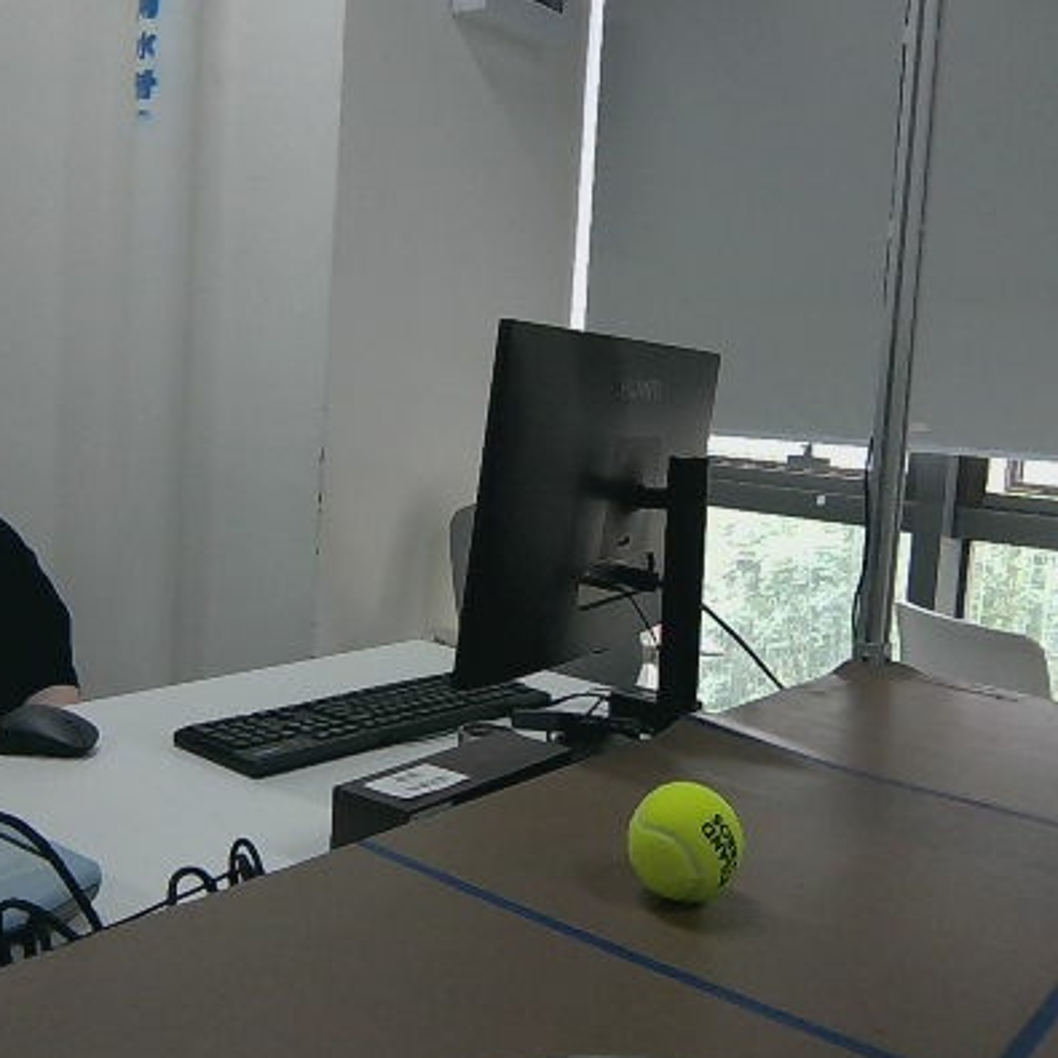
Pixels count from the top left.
- the ball seen at (687, 831) grasp width: 67 millimetres
- the ball seen at (687, 831) camera range: 714 millimetres
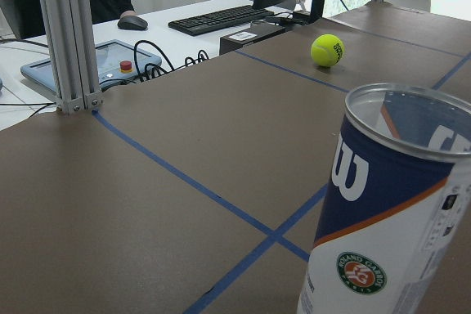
- the ball camera range: 785 millimetres
